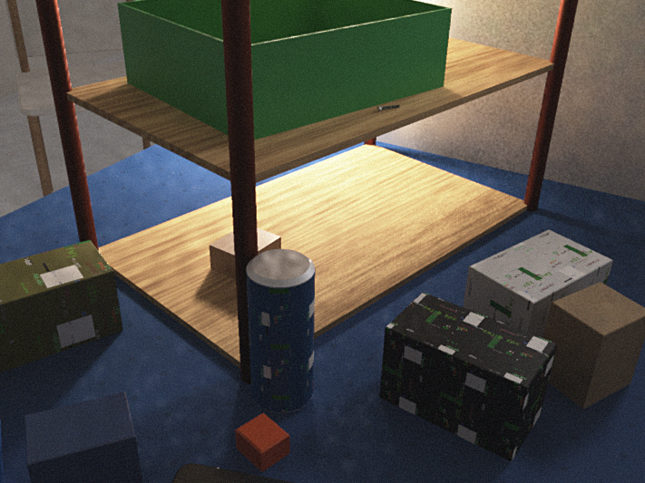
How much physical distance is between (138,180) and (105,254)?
0.691ft

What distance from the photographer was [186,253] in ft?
2.575

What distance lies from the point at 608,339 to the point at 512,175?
0.484m

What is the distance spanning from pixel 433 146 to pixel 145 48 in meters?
0.529

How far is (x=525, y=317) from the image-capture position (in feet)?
2.015

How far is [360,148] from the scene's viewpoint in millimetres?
1063

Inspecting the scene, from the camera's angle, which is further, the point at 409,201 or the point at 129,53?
the point at 409,201

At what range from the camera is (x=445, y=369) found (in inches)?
21.19

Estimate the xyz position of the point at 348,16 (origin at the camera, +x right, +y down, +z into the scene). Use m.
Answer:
(0.030, -0.260, 0.797)

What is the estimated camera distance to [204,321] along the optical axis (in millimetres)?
675

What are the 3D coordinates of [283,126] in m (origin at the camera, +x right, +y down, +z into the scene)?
(-0.034, -0.101, 0.602)

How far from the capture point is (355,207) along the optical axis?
0.889 metres

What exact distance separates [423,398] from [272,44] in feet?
1.030

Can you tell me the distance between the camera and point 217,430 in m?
0.561

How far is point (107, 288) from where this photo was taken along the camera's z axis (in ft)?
2.104

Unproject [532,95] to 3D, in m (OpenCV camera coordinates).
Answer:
(0.290, -0.202, 0.953)

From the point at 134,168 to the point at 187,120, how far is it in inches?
16.04

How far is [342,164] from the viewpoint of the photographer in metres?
1.008

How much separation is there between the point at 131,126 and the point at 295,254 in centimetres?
20.0

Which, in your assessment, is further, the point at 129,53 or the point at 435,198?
the point at 435,198
